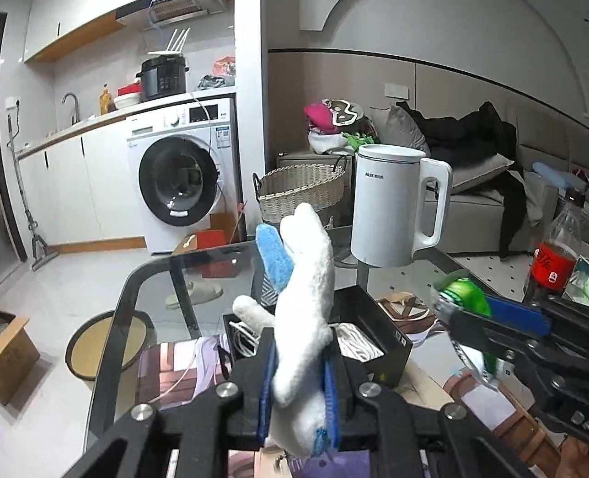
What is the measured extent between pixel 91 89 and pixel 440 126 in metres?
2.493

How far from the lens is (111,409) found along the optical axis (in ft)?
0.796

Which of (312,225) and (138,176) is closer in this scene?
(312,225)

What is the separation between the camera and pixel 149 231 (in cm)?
146.8

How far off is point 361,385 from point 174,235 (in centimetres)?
155.2

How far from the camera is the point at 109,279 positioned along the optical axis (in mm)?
1321

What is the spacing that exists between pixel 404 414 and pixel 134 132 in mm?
1593

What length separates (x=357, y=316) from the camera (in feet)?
1.157

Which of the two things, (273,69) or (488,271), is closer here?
(488,271)

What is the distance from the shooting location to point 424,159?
1.457 feet

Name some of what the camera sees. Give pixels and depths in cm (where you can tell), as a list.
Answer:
- white kettle (393, 206): 47.8 cm
- white plush toy (303, 297): 10.4 cm
- cola bottle (554, 257)
- washing machine (182, 183): 141.9 cm
- black storage box (388, 348)

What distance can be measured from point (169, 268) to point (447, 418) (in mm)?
629

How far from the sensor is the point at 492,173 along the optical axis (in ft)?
3.960

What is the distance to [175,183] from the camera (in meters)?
1.412

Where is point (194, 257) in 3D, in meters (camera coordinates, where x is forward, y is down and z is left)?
(0.610, 0.039, 0.228)

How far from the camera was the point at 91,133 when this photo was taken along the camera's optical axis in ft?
4.230

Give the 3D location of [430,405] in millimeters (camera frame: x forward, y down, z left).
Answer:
(246, 182, -152)

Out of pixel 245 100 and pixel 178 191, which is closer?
pixel 245 100
